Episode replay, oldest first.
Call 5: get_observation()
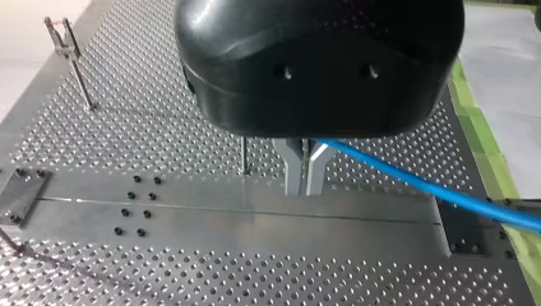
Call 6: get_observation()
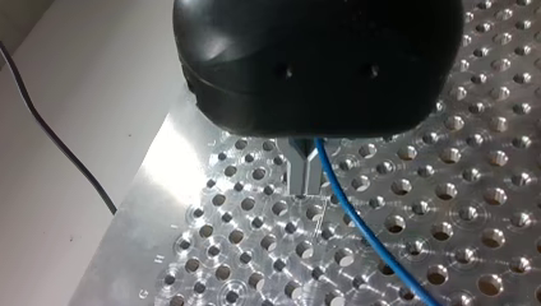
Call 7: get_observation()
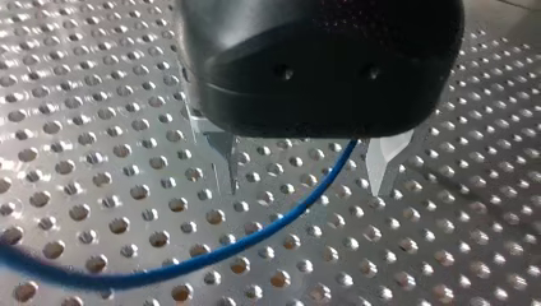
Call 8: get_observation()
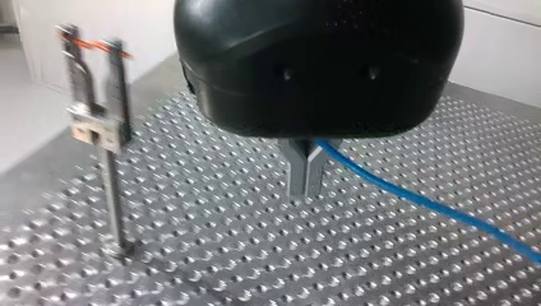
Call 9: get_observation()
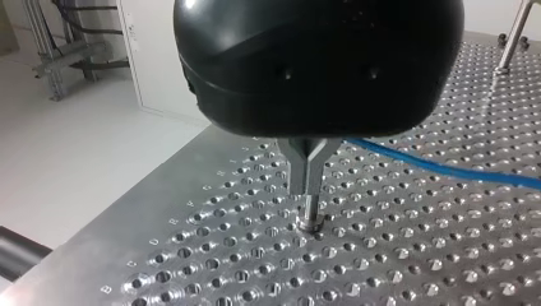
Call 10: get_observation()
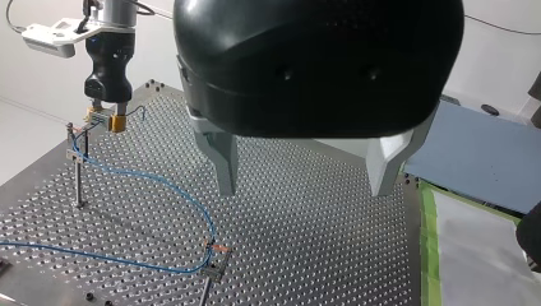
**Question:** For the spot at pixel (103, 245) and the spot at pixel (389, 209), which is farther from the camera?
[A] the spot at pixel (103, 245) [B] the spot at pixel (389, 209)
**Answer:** B

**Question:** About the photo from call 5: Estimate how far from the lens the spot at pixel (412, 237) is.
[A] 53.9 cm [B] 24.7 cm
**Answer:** A

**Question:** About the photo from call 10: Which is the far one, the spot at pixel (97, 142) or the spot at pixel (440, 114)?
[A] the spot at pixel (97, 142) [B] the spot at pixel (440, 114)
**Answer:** B

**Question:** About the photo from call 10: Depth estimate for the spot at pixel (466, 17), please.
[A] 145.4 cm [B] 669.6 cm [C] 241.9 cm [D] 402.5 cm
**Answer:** A

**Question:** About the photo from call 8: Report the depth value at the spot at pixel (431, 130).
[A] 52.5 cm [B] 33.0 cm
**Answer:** A

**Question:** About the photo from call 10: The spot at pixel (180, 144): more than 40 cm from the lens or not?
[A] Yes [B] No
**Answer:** A

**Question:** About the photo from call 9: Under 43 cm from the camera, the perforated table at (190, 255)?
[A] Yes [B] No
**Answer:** A

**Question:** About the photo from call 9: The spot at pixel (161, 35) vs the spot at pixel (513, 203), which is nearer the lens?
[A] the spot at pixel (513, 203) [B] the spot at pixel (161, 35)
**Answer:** A

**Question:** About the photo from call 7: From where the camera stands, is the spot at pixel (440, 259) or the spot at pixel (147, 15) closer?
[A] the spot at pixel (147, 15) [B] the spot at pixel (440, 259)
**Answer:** B

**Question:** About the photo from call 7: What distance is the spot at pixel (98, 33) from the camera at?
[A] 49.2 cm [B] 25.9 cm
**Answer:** B

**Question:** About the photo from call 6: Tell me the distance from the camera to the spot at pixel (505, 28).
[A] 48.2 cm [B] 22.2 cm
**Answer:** B

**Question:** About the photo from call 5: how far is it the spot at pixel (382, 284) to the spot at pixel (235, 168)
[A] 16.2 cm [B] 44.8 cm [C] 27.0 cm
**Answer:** C

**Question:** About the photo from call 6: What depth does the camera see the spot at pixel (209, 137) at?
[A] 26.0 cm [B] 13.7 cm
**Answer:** A

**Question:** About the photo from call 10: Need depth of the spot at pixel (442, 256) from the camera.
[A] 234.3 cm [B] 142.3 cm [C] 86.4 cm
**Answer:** C

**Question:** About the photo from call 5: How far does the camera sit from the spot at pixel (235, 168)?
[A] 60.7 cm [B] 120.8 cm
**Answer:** A

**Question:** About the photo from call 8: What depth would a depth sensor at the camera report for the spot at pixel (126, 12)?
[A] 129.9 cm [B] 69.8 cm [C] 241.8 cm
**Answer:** A

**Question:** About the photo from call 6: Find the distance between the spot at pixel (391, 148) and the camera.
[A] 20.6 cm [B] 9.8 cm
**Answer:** A

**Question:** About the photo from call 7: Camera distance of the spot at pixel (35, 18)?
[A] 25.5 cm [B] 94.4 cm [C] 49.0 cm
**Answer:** A

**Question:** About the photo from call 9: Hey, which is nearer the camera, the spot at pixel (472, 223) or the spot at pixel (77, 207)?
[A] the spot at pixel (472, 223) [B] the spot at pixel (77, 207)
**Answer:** A

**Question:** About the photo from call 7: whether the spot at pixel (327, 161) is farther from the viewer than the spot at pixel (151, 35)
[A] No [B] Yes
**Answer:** A

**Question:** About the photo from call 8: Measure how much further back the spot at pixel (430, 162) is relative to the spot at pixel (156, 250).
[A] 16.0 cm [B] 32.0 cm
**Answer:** A

